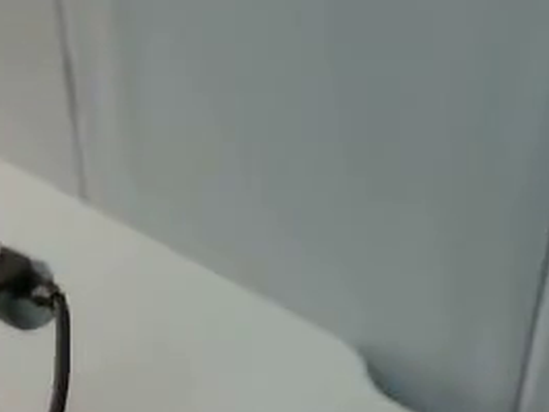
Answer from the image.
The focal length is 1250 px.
> Report the depth value at the spot at column 430, row 13. In centimetres, please.
71.7
> Next, the distance between the spot at column 430, row 13 and the spot at column 537, row 279. In centimetres, please.
18.5
> What's farther from the viewpoint: the spot at column 166, row 155 or the spot at column 537, row 279?
spot at column 166, row 155
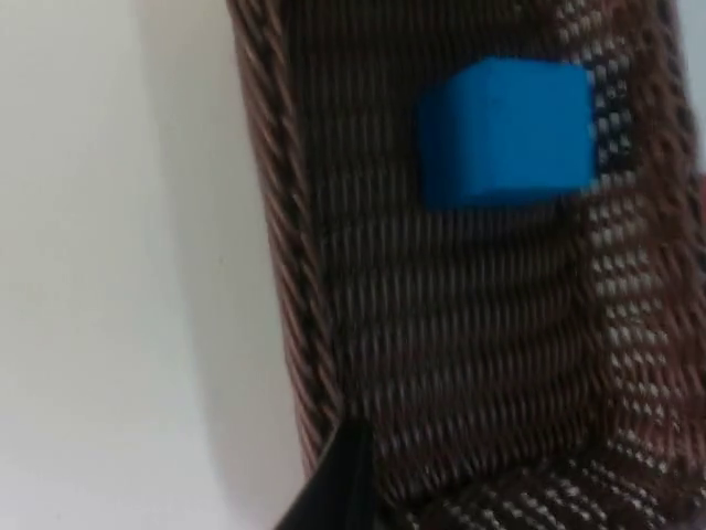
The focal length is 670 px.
> Report the depth value at the spot at column 244, row 267. In centimetres, please.
28.9
> Next, the distance between the spot at column 244, row 267 and the spot at column 530, row 426. In centimetres, please.
15.6
> What's farther from the viewpoint: the spot at column 588, row 261 or the spot at column 118, row 462?
spot at column 588, row 261
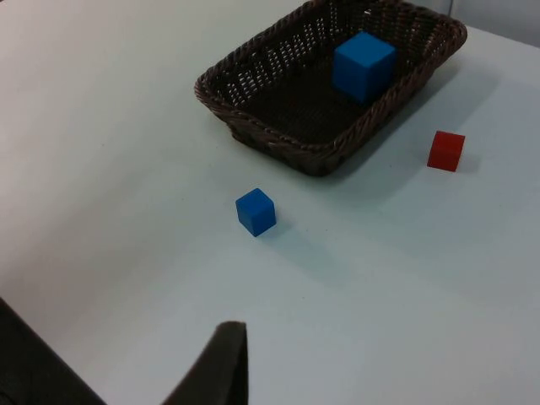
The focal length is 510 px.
> Report the depth value at the spot at column 69, row 243. In centimetres, please.
51.3
> Next, the distance between the spot at column 363, row 341 and the spot at column 67, row 139. In centimetres, please.
42.1
> What's farther from the viewpoint: the spot at column 75, row 374 or the spot at column 67, row 139?
spot at column 67, row 139
